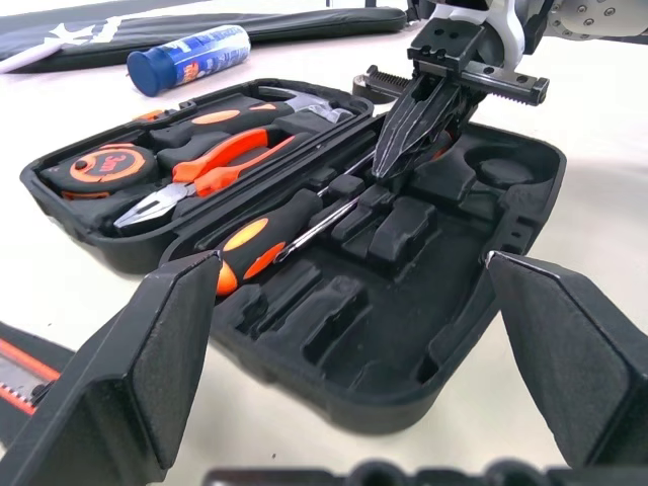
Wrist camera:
I want to know how far the point at (310, 204) is from the camera.
1: 0.05 m
2: 0.14 m
3: 0.23 m
4: 0.08 m
Answer:
3
what is distance between the point at (229, 360) and the point at (67, 244)
1: 0.25 m
2: 0.08 m
3: 0.14 m
Answer:
3
For this image, is the camera closer to the point at (324, 273) or not, when compared with the point at (350, 142)?
1: Yes
2: No
Answer:
1
Which is the more distant of the point at (229, 360) and the point at (396, 223)?
1: the point at (396, 223)
2: the point at (229, 360)
Answer:
1
For this image, determine the depth of the point at (392, 147).
1: 0.43 m
2: 0.24 m
Answer:
2
